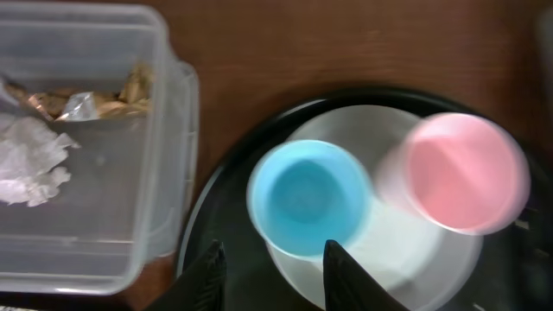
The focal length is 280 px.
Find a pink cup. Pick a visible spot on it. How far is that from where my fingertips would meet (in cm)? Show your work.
Where the fingertips would meet: pixel (274, 255), depth ~ 9.5 cm
Pink cup: pixel (454, 176), depth ~ 20.1 cm
Forward = object depth - fingertip depth = 20.1 - 9.5 = 10.6 cm
Right of the fingertips ~ 12.9 cm
Down from the fingertips ~ -1.9 cm
Straight-line distance = sqrt(forward**2 + right**2 + down**2) = sqrt(10.6**2 + 12.9**2 + (-1.9)**2) = 16.8 cm
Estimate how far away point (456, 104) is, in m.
0.258
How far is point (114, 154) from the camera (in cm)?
28.0
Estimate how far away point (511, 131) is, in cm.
27.5
